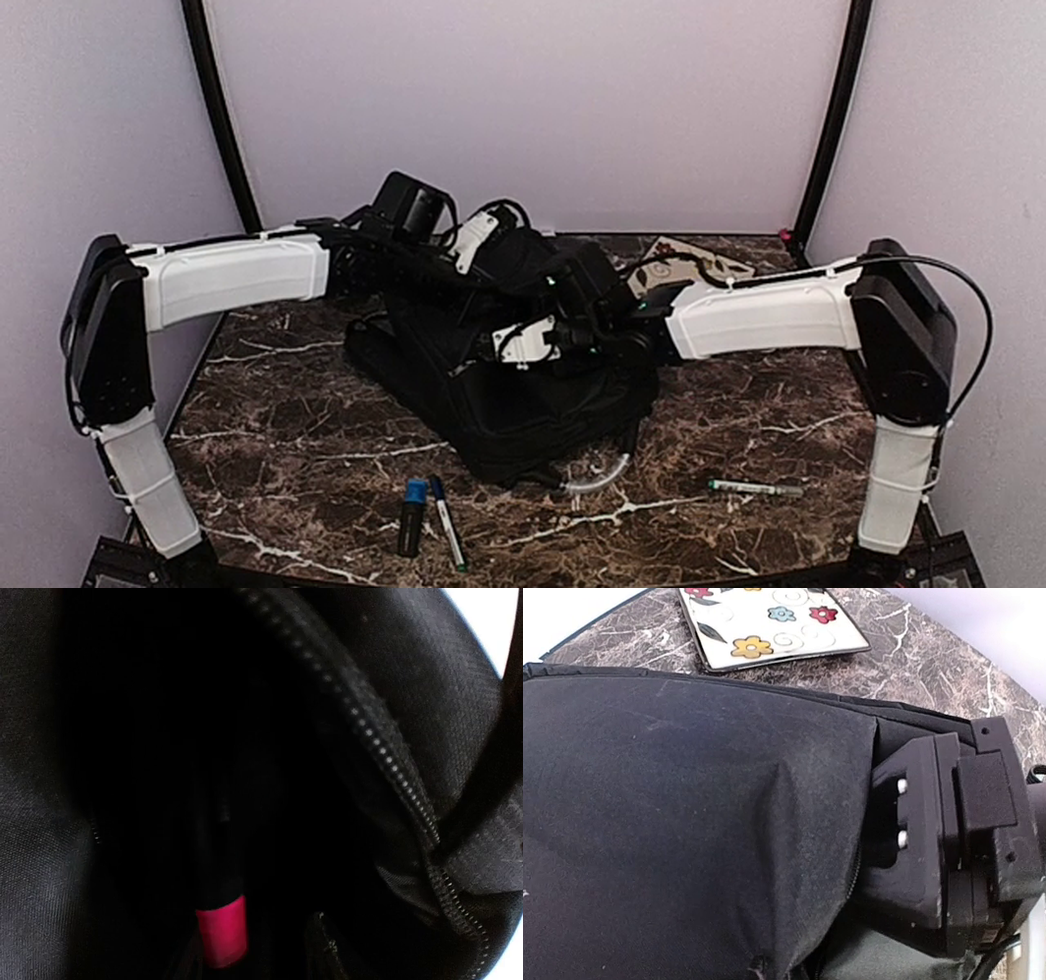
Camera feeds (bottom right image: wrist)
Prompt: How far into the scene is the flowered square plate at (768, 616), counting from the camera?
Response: The estimated depth of the flowered square plate at (768, 616) from the camera is 39.8cm.

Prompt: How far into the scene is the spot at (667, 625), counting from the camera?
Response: The estimated depth of the spot at (667, 625) from the camera is 37.4cm.

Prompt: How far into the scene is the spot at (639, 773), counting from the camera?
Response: The estimated depth of the spot at (639, 773) from the camera is 17.4cm.

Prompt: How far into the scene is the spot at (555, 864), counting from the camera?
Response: The estimated depth of the spot at (555, 864) from the camera is 15.6cm.

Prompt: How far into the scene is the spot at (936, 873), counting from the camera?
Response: The estimated depth of the spot at (936, 873) from the camera is 8.7cm.

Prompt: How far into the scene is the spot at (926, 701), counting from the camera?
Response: The estimated depth of the spot at (926, 701) from the camera is 39.5cm.

